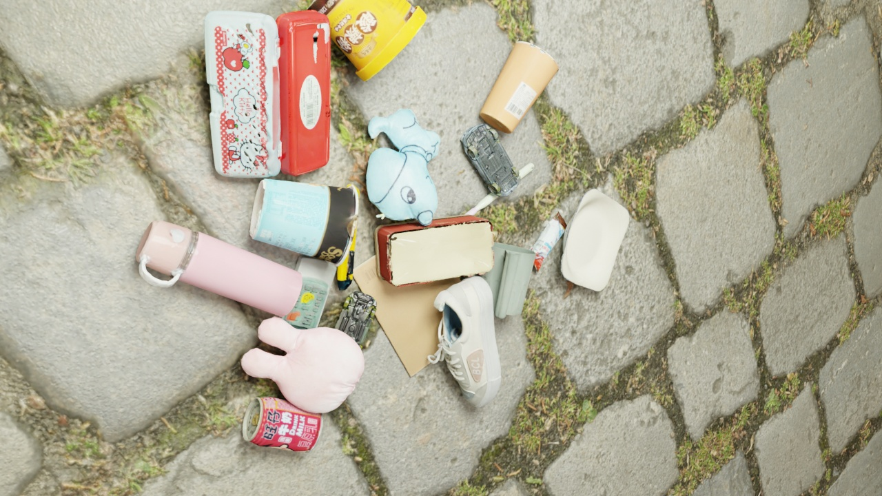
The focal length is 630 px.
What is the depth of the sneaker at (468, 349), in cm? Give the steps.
Edges: (465, 278), (479, 406)
Actual size parallel to the image plane ≈ 20.1 cm
Apparent size = √((479 - 465)² + (406 - 278)²) = 129 px
Depth = focal length · actual size / apparent size = 630 · 20.1 / 129 = 98.2 cm
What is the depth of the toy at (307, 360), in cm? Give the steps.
Edges: (257, 327), (359, 381)
Actual size parallel to the image plane ≈ 15.8 cm
Apparent size = √((359 - 257)² + (381 - 327)²) = 115 px
Depth = focal length · actual size / apparent size = 630 · 15.8 / 115 = 86.6 cm
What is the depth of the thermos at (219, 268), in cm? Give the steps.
Edges: (139, 243), (299, 296)
Actual size parallel to the image plane ≈ 21.4 cm
Apparent size = √((299 - 139)² + (296 - 243)²) = 169 px
Depth = focal length · actual size / apparent size = 630 · 21.4 / 169 = 79.8 cm
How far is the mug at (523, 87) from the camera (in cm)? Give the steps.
Edges: (539, 47), (496, 130)
Actual size parallel to the image plane ≈ 14.3 cm
Apparent size = √((539 - 496)² + (130 - 47)²) = 93 px
Depth = focal length · actual size / apparent size = 630 · 14.3 / 93 = 96.9 cm
